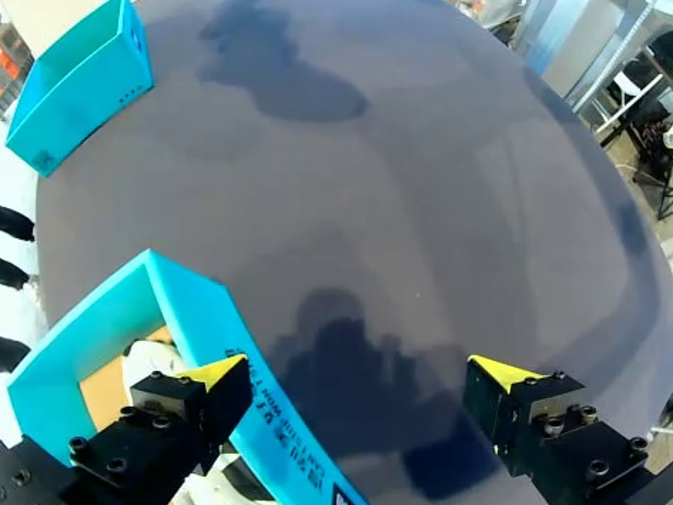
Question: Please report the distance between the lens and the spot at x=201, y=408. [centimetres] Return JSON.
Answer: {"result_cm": 7.0}

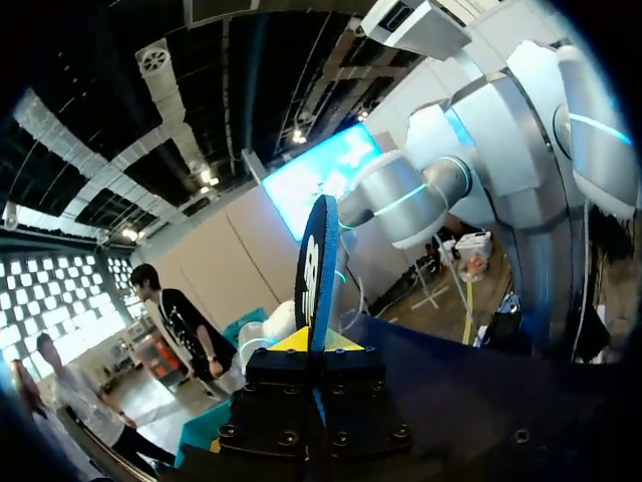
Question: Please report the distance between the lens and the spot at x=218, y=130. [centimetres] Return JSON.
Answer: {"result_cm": 467.7}

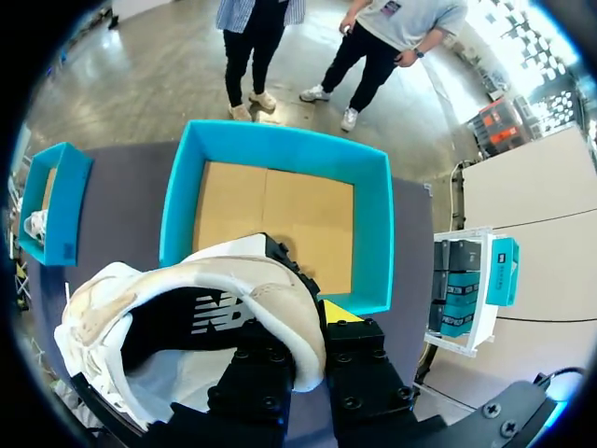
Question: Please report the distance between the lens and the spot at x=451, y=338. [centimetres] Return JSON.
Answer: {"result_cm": 97.6}

